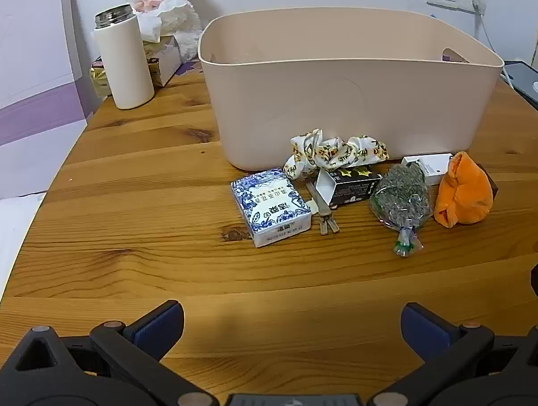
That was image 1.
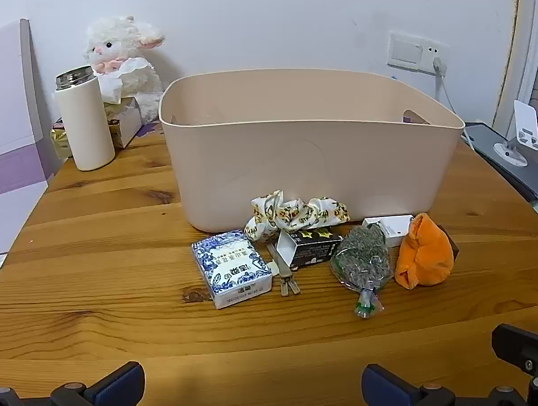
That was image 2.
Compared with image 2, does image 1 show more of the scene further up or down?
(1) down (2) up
(1) down
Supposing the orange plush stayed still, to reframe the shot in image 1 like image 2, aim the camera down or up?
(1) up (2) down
(1) up
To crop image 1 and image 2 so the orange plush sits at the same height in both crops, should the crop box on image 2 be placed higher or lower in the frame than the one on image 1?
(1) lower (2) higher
(1) lower
